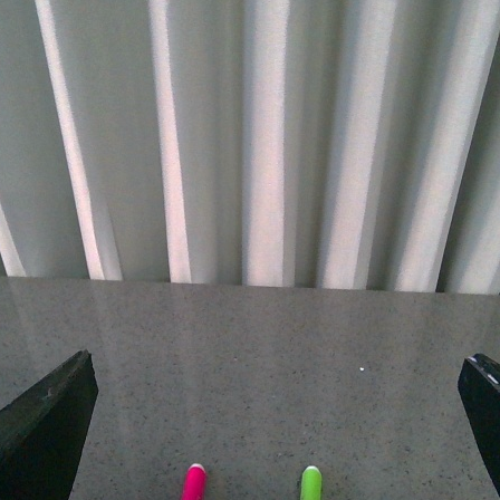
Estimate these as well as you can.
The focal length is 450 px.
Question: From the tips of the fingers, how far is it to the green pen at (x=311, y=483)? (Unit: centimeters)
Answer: I estimate 30.8 centimeters.

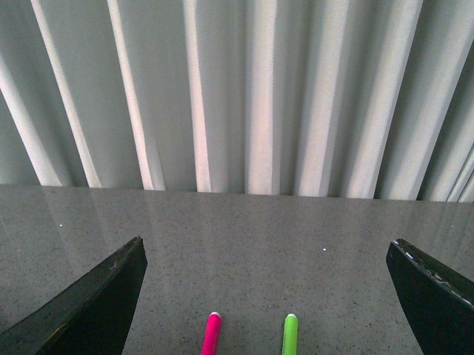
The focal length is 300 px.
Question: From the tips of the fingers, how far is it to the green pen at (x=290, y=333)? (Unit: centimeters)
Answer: I estimate 30.0 centimeters.

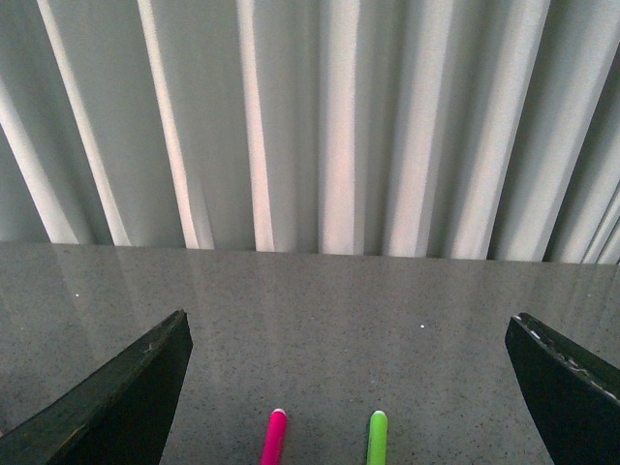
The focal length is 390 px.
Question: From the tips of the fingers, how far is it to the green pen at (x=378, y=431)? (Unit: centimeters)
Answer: I estimate 30.4 centimeters.

